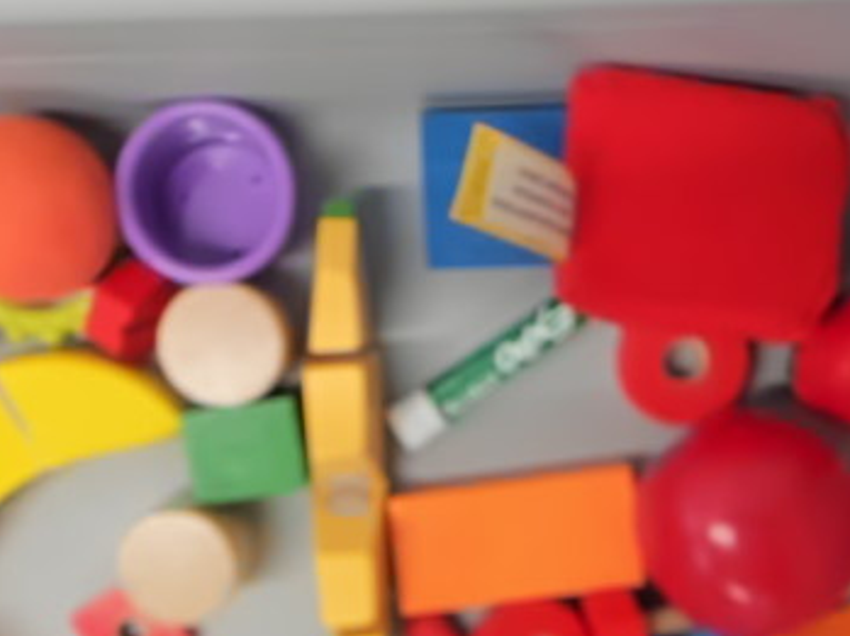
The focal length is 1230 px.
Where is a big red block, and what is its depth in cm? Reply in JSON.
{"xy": [707, 193], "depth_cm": 39.0}
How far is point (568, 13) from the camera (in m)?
0.331
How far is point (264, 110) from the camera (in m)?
0.431
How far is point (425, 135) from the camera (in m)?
0.418
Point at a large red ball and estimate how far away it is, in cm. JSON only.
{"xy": [756, 520], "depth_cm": 40.2}
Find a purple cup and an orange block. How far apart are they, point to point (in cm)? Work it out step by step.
Purple cup: pixel (208, 188), depth ≈ 43.9 cm
Orange block: pixel (515, 537), depth ≈ 45.0 cm
Offset across the image ≈ 16.6 cm
Depth offset = 45.0 − 43.9 = 1.1 cm
Straight-line distance = √(offset across the image² + depth offset²) = √(16.6² + 1.1²) = 16.6 cm
